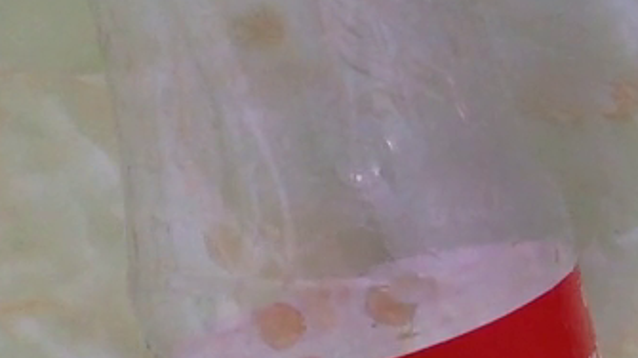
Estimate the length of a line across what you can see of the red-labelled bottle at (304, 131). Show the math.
Actual span ≈ 7.9 cm
Edge pixels: (123, 181), (491, 81)
Apparent span = √((491 - 123)² + (181 - 81)²) = 381 px
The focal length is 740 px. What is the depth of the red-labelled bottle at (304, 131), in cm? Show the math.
Distance from the camera = focal length × actual span / apparent span = 740 × 7.9 / 381 = 15.3 cm
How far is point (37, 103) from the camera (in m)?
0.154
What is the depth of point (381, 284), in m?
0.088
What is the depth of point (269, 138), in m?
0.152
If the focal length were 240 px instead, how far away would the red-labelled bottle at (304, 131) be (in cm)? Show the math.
Distance from the camera = focal length × actual span / apparent span = 240 × 7.9 / 381 = 5.0 cm
